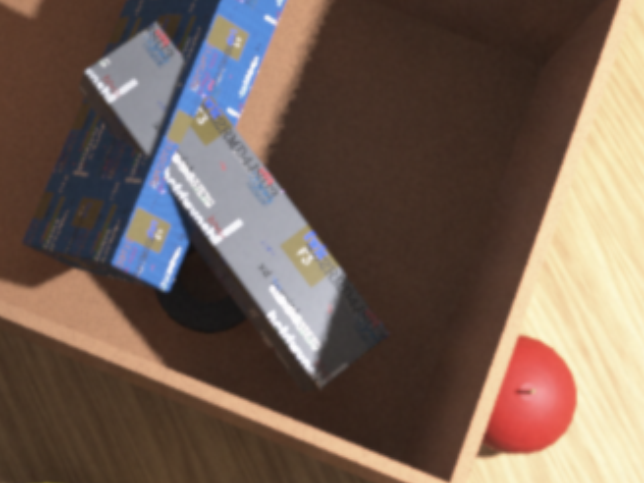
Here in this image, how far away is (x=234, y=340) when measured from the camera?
2.599 feet

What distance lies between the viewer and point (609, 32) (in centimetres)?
66.2

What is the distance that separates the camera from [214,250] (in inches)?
28.10

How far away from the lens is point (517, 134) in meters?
0.824

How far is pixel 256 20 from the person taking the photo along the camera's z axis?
0.733 meters

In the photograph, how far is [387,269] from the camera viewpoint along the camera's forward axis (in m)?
0.806
